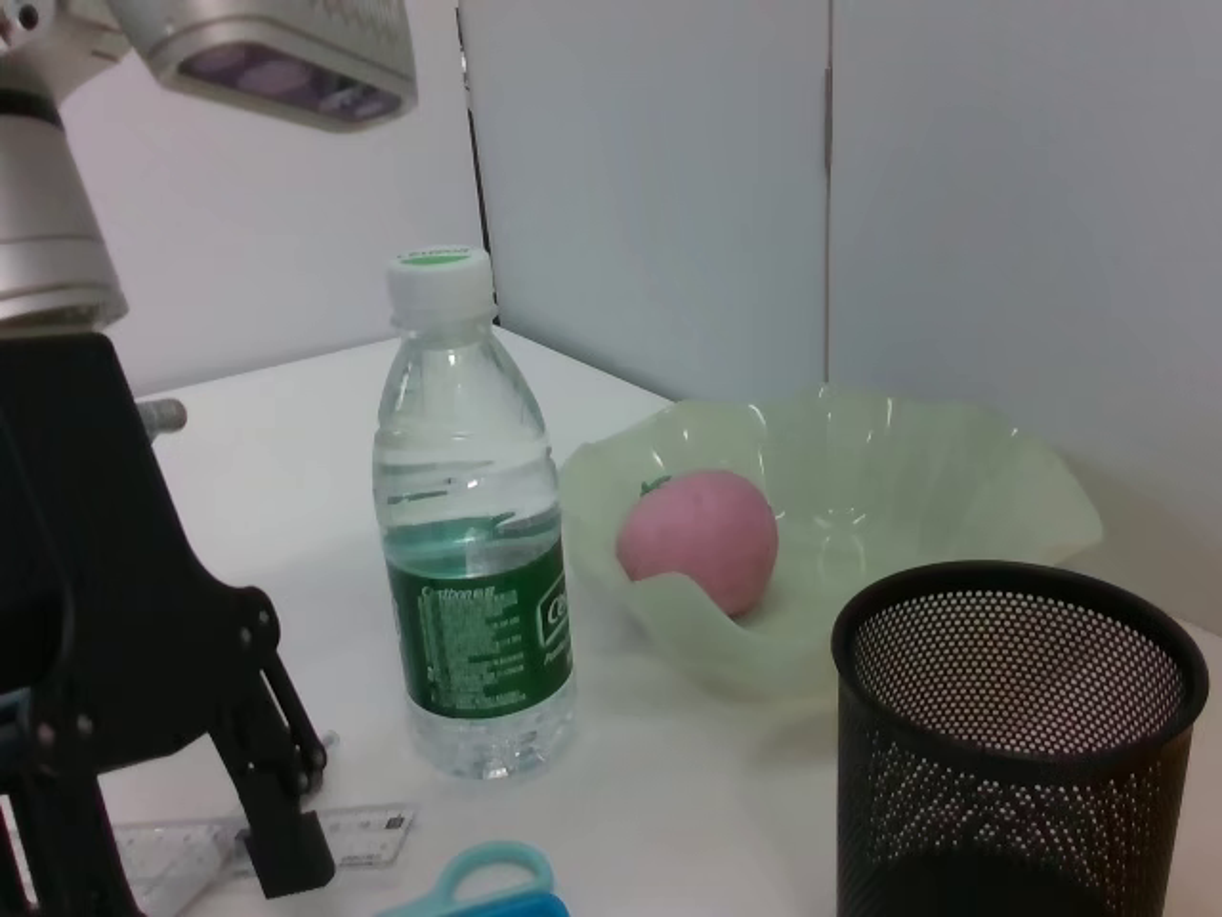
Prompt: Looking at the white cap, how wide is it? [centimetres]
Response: Approximately 3.1 centimeters.

